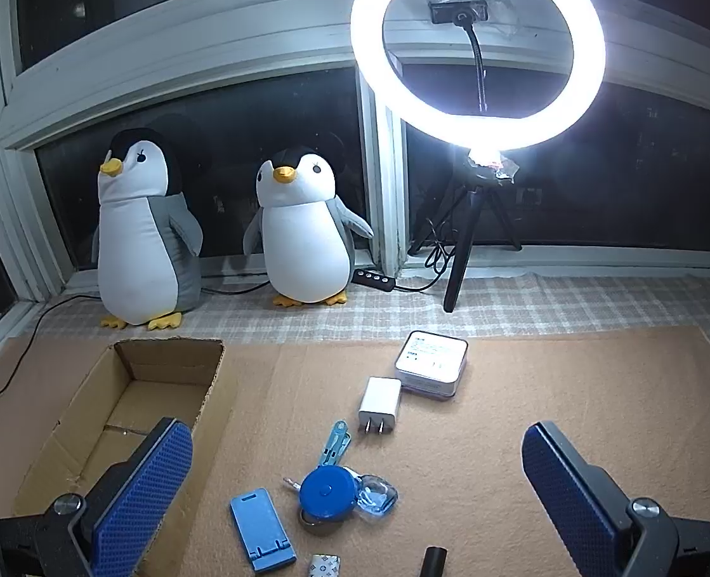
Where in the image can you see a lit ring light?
(477,39)

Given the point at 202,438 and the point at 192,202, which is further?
the point at 192,202

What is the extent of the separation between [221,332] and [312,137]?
308 mm

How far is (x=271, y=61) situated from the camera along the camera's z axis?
444 millimetres

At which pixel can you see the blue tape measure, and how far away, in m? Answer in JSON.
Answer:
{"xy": [326, 494], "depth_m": 0.284}

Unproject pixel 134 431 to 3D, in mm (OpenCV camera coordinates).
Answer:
(-245, 156, 364)

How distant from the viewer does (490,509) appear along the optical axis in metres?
0.277

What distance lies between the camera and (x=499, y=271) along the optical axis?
1.935ft

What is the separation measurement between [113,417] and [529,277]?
611mm

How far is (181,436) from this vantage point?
0.100 metres

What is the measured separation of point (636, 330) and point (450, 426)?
320 millimetres

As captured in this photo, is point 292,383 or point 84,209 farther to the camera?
point 84,209

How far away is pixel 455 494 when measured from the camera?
0.294m

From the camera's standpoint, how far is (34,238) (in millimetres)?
596

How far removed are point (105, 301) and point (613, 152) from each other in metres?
0.845

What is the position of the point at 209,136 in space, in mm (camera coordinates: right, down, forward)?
(-225, -237, 547)

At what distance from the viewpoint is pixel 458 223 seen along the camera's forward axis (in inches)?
20.38

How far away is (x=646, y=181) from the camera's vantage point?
1.699 ft

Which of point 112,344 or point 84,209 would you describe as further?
point 84,209
